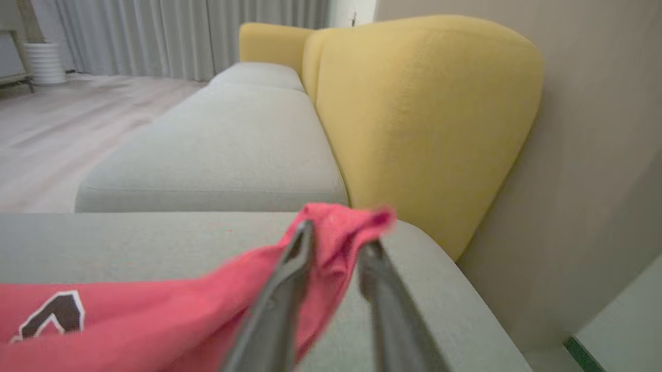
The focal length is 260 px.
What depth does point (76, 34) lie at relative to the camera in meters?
2.573

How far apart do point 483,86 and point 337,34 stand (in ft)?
2.757

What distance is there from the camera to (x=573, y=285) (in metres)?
0.465

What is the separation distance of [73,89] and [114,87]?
32.1 cm

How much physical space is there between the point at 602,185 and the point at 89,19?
4.184 m

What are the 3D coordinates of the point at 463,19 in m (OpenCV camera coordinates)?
(0.220, -0.312, 0.414)

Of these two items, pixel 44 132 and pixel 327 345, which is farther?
pixel 44 132

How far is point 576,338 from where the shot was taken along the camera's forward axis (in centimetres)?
61.0

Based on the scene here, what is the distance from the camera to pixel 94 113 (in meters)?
1.717

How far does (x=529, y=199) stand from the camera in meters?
0.505

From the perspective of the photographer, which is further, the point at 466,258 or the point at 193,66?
the point at 193,66

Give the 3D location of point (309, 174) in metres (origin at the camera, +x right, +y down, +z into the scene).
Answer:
(-0.050, -0.073, 0.585)

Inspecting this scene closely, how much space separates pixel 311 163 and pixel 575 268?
0.557 m

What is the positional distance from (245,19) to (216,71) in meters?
0.664

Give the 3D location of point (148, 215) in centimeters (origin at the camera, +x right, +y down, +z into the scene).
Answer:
(-26.8, 1.2, 36.9)

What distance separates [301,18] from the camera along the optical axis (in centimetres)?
285.6

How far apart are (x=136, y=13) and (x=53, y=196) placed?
2835mm

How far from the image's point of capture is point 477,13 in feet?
2.124

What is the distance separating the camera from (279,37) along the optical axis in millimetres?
2226

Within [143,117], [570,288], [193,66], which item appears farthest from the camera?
[193,66]

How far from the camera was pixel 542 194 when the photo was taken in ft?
1.574

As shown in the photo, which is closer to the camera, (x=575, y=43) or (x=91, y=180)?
(x=575, y=43)

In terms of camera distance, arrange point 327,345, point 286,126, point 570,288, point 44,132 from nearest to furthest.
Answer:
point 327,345 → point 570,288 → point 286,126 → point 44,132
